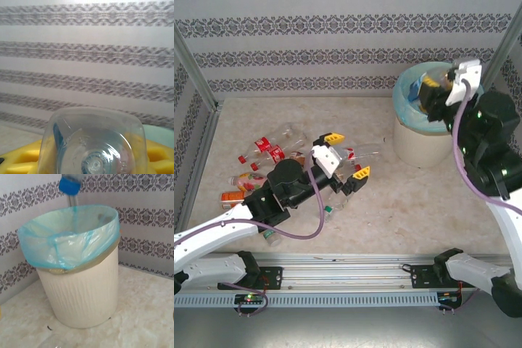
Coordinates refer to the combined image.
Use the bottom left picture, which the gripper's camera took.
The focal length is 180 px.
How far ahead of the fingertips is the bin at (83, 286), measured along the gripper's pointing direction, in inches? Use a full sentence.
Depth-wise, along the approach, the bin at (83, 286) lies in front of the fingers by 10.4 inches.

